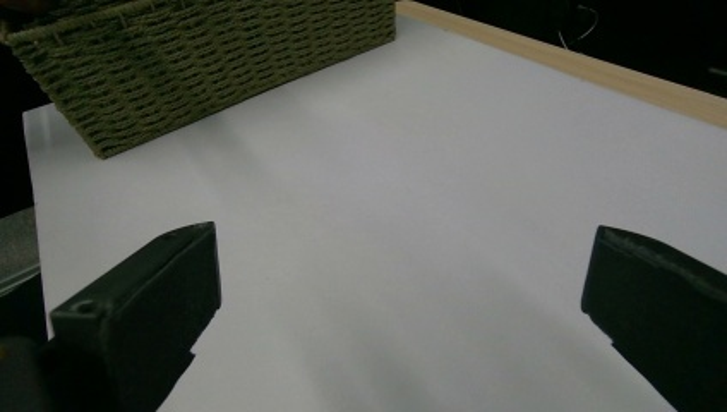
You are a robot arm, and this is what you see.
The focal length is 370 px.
From where the picture was taken, the surface at x=263, y=236 is about 0.28 m away.
From where the picture was taken, the surface at x=117, y=146 is about 0.37 m away.
From where the picture was taken, the surface at x=468, y=340 is about 0.21 m away.
From where the picture was taken, the surface at x=491, y=54 is about 0.46 m away.
From where the picture was taken, the surface at x=69, y=165 is about 0.36 m away.
From where the picture was taken, the surface at x=465, y=28 is about 0.55 m away.
The camera is separated from the surface at x=546, y=177 by 0.30 m.
